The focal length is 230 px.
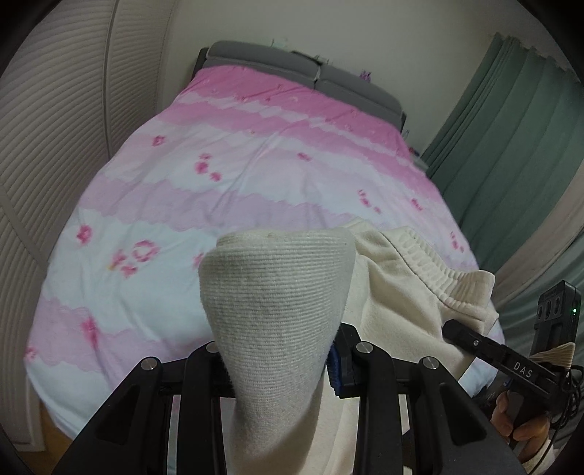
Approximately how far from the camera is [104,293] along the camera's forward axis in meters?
0.323

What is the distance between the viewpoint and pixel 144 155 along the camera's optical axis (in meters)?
0.549

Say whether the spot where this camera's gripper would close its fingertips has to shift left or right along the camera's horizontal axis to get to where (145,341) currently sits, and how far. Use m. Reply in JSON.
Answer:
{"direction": "left", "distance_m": 0.258}

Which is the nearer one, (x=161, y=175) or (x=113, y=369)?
(x=113, y=369)

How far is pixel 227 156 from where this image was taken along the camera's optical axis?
2.096ft

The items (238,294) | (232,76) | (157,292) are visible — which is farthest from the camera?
(232,76)

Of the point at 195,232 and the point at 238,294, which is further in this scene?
the point at 195,232

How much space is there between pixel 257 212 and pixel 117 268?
366mm

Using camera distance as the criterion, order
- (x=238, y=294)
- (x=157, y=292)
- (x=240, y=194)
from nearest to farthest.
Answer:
(x=238, y=294) → (x=157, y=292) → (x=240, y=194)

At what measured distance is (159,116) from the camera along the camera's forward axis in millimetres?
691

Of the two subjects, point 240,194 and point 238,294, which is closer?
point 238,294

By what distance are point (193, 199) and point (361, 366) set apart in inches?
21.58

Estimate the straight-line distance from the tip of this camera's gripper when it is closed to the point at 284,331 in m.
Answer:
0.062

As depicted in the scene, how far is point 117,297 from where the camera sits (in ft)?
1.086

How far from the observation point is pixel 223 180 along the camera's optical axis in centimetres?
58.3

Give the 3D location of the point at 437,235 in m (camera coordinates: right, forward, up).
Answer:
(0.653, 0.826, 0.058)

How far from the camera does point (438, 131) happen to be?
186.0 cm

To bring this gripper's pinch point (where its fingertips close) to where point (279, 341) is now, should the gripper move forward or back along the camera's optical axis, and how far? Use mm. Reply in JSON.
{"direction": "back", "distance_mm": 62}

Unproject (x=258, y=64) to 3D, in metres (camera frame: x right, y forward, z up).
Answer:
(-0.219, 1.233, 1.349)

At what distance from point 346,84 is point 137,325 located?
6.551 feet

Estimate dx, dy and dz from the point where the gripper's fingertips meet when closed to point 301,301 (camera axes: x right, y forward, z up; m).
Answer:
(0.004, -0.060, 0.018)

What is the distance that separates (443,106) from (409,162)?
4.467ft

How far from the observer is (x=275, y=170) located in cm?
66.1

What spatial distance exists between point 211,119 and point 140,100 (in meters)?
1.148

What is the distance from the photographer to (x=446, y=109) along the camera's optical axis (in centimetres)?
162.6

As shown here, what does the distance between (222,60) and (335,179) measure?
52.92 inches

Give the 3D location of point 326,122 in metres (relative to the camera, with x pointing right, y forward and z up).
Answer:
(0.215, 1.104, 0.701)
